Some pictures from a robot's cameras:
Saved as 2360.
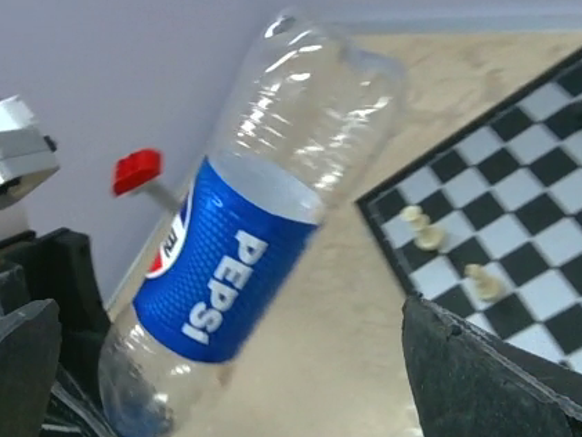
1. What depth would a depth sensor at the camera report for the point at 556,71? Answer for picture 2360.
62.9 centimetres.
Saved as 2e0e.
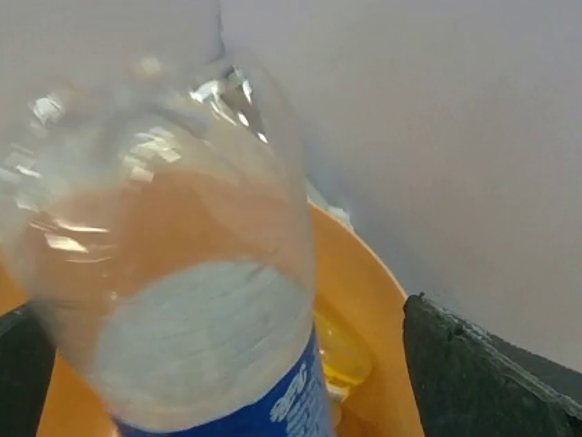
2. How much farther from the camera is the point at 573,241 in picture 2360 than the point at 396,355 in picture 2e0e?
21.8 centimetres.
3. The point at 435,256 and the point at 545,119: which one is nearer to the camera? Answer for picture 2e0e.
The point at 545,119.
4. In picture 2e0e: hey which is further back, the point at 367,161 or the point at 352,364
The point at 367,161.
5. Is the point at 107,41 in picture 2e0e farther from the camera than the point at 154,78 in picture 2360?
No.
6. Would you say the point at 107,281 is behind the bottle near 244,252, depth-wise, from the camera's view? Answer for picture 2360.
Yes.
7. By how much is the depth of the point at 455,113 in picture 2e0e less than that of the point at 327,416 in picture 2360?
21.2 centimetres.
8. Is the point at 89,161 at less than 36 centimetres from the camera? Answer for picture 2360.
No.
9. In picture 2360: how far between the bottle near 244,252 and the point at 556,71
51.5 centimetres.
